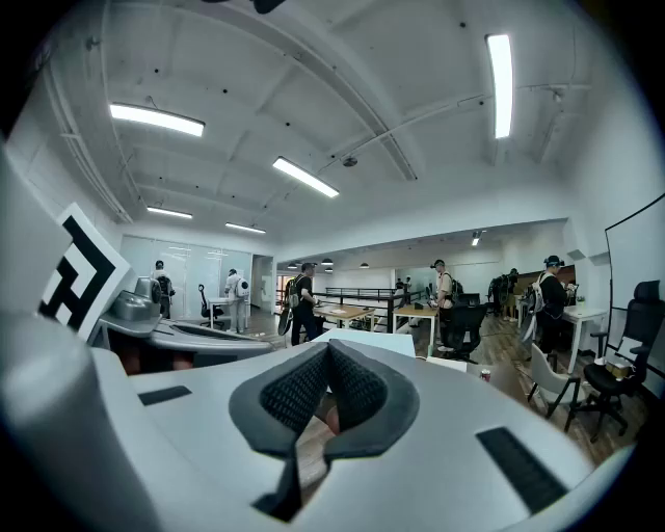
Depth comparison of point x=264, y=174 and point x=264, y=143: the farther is point x=264, y=174.
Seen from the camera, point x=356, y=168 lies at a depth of 2.80 m.
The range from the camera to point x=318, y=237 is 4.43 m.
